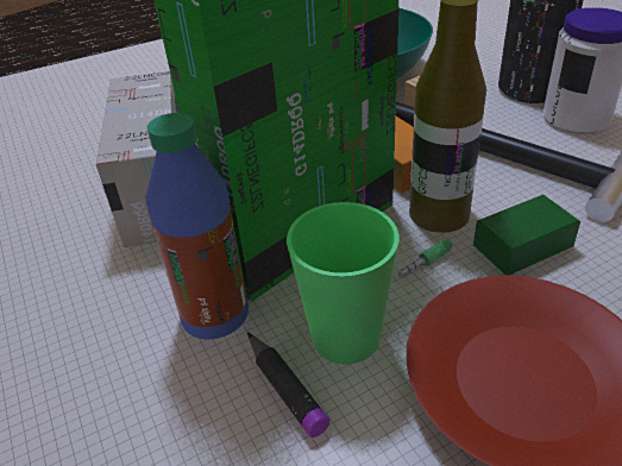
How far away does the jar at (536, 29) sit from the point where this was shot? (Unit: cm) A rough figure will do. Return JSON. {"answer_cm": 68}
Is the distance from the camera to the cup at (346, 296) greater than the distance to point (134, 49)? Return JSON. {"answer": false}
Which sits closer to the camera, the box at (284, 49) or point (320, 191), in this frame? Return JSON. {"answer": "box at (284, 49)"}
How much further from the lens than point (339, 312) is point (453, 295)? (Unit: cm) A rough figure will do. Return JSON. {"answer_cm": 7}
